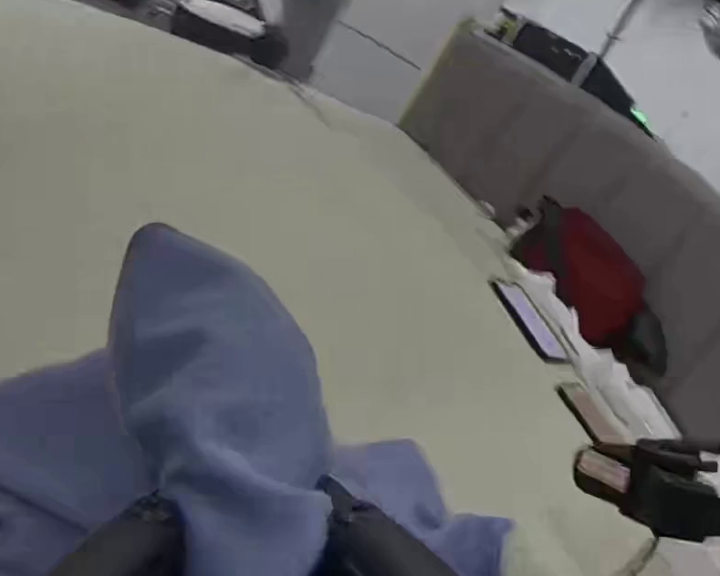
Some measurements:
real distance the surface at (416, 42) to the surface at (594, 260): 287 cm
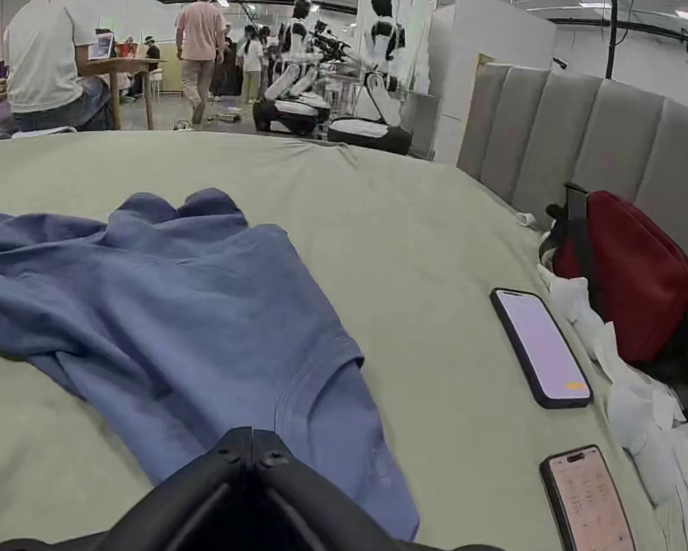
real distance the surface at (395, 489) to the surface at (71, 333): 22 cm
